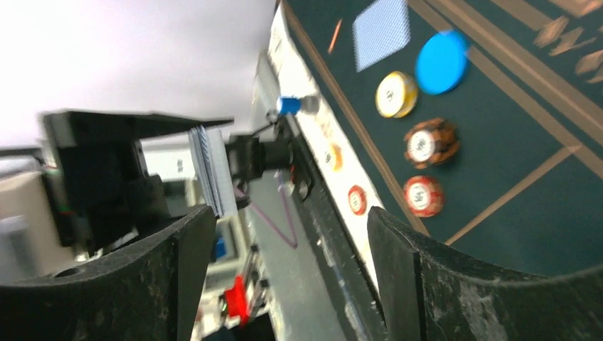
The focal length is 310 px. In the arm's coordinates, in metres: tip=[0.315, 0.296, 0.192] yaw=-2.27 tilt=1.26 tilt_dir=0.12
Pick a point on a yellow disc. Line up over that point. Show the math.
Yellow disc: pixel (396, 94)
Going straight down, the gripper lands at: (522, 179)
Gap right in the image: about -0.117 m
Gap up in the image: about 0.069 m
Image right, in the arm's axes = (cos(yaw), sin(yaw)) = (cos(-2.27), sin(-2.27)) = (-0.644, -0.765)
Image up, in the arm's axes = (-sin(yaw), cos(yaw)) = (0.765, -0.644)
Move = gap right * image right + gap up * image up = -0.117 * (-0.644, -0.765) + 0.069 * (0.765, -0.644) = (0.128, 0.045) m
Goal = tip + move = (0.315, 0.296) + (0.128, 0.045) = (0.443, 0.341) m
Length of the move = sqrt(0.128^2 + 0.045^2) = 0.136 m
Lined up before the move (within 0.02 m)? 0.136 >= 0.02, so no
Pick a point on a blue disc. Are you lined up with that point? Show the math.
Blue disc: pixel (442, 62)
Going straight down, the gripper lands at: (522, 179)
Gap right in the image: about -0.070 m
Gap up in the image: about 0.093 m
Image right, in the arm's axes = (cos(yaw), sin(yaw)) = (cos(-2.27), sin(-2.27)) = (-0.644, -0.765)
Image up, in the arm's axes = (-sin(yaw), cos(yaw)) = (0.765, -0.644)
Move = gap right * image right + gap up * image up = -0.070 * (-0.644, -0.765) + 0.093 * (0.765, -0.644) = (0.116, -0.006) m
Goal = tip + move = (0.315, 0.296) + (0.116, -0.006) = (0.431, 0.290) m
Length of the move = sqrt(0.116^2 + (-0.006)^2) = 0.116 m
Lined up (within 0.02 m)? 0.116 >= 0.02, so no
